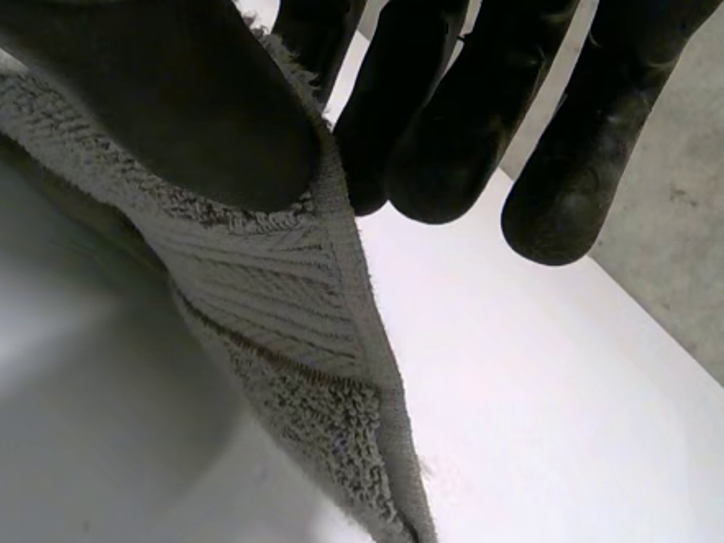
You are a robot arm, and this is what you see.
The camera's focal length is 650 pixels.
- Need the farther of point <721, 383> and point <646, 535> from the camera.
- point <721, 383>
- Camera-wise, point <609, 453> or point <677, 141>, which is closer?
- point <609, 453>
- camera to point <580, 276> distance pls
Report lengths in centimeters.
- 62.1 cm
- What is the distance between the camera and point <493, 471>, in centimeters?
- 30.4 cm
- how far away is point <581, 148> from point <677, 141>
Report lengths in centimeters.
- 60.0 cm
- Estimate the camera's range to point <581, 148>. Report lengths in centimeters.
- 11.6 cm
